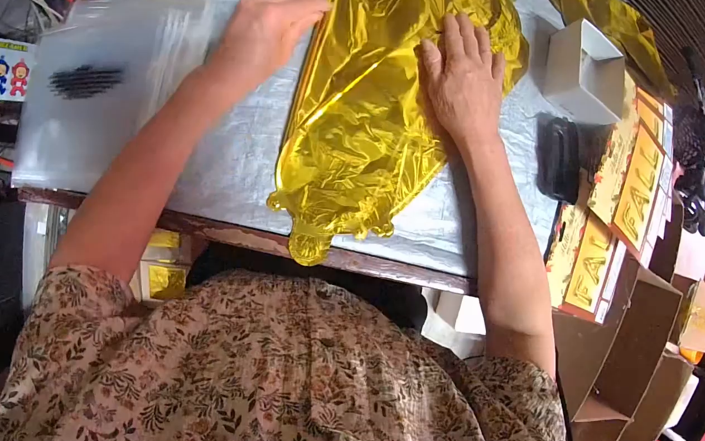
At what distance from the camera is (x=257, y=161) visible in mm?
349

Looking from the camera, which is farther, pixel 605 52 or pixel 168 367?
pixel 605 52

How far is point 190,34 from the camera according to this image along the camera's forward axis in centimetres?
31.3

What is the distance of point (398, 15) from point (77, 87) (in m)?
0.390

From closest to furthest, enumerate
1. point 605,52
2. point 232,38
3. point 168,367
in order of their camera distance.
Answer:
point 168,367, point 232,38, point 605,52

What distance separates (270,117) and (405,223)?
18.7 centimetres

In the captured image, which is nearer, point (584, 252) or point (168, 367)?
point (168, 367)

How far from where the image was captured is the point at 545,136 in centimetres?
40.3

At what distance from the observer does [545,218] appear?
408 mm

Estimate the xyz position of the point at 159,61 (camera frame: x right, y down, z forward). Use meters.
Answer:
(-0.203, -0.182, 0.306)

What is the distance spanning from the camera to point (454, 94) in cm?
34.2

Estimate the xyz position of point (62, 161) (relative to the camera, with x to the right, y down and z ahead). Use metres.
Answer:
(-0.333, -0.081, 0.292)

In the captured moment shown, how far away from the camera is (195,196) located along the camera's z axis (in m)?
0.333

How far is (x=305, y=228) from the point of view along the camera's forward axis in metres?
0.351

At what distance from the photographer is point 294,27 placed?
30.1 centimetres

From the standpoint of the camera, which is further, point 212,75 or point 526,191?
point 526,191

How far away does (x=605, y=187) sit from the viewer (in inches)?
14.13

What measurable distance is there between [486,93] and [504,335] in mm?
260

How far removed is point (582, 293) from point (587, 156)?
0.191m

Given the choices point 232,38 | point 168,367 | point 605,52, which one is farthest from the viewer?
point 605,52

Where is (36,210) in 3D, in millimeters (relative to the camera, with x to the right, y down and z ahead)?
(-1040, -68, 788)

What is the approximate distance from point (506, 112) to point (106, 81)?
0.479 meters

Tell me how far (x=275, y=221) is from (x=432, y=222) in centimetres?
17.3
